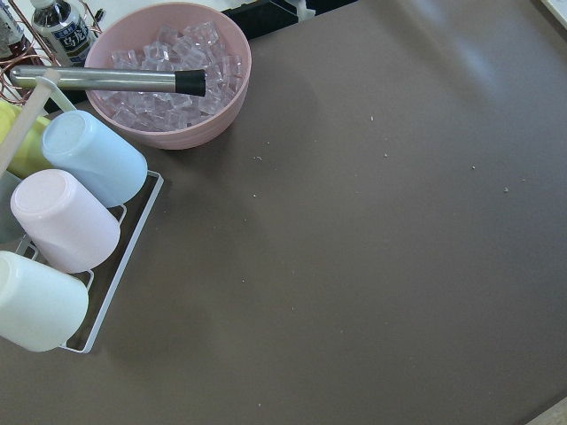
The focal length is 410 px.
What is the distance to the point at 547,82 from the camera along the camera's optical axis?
0.566 meters

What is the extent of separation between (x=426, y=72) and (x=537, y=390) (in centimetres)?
41.6

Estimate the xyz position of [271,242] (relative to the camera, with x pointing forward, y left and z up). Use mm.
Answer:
(500, 15, -33)

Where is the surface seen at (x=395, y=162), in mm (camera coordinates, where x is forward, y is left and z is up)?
(531, -144, 68)

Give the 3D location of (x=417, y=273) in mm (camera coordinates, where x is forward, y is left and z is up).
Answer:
(481, -156, -68)

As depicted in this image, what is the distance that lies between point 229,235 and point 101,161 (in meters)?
0.170

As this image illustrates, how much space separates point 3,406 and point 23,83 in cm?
34.5

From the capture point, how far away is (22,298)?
0.334 meters

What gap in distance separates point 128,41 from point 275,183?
25.9 cm

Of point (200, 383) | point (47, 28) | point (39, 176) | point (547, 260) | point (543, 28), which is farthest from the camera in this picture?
point (543, 28)

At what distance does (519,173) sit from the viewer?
1.713 ft

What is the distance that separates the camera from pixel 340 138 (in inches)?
21.48

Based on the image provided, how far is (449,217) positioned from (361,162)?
128 mm

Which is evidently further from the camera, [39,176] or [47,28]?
[47,28]

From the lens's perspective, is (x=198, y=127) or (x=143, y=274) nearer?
(x=198, y=127)

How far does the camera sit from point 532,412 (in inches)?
16.74

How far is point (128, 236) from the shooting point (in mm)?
503

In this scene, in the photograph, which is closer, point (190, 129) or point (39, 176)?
point (39, 176)

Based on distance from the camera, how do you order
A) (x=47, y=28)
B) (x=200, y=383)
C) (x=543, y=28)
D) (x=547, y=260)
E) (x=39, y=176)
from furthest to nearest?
1. (x=543, y=28)
2. (x=47, y=28)
3. (x=547, y=260)
4. (x=200, y=383)
5. (x=39, y=176)

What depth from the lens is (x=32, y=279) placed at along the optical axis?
1.118 feet

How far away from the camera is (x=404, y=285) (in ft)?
1.562

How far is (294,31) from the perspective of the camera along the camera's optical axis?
60.7 cm

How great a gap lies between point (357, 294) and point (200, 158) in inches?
10.37
